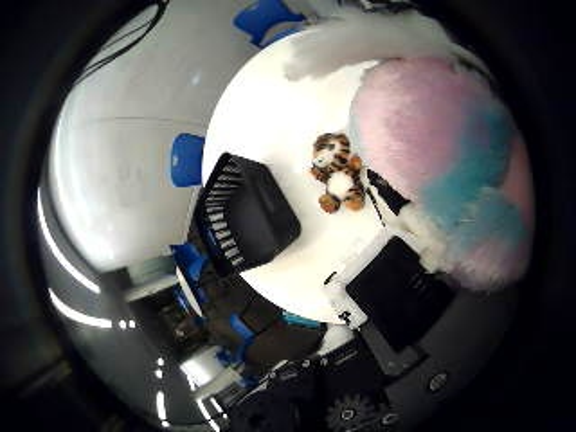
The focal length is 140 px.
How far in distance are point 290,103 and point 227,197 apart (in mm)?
400

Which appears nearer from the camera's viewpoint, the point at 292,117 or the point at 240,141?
the point at 292,117

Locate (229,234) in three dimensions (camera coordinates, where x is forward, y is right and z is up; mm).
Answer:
(558, -244, -96)

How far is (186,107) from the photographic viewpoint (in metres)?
1.062

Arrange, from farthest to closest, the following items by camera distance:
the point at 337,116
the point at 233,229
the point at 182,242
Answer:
the point at 182,242 > the point at 233,229 > the point at 337,116

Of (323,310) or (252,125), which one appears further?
(252,125)

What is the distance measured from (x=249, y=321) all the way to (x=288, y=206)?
296.0 cm

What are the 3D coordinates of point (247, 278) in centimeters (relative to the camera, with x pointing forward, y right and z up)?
(56.1, -17.3, -29.3)

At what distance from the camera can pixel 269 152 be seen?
1.280 ft

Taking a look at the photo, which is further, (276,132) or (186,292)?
(186,292)

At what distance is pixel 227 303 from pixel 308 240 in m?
3.277

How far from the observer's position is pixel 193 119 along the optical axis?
1.255 meters

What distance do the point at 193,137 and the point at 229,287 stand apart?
2581 mm

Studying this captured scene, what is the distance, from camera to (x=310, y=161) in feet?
1.064

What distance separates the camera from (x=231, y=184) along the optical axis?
0.446m

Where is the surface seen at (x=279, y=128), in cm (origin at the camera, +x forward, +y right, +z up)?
(35.6, -1.8, 24.4)

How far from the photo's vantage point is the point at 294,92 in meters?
0.309

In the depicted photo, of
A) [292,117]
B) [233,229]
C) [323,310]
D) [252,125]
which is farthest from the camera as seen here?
[233,229]

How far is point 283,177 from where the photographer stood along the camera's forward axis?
1.236 ft

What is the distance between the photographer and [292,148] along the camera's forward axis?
0.346 m

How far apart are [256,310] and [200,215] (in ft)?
7.323

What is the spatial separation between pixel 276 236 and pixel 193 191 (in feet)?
9.554

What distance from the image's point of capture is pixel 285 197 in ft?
1.248
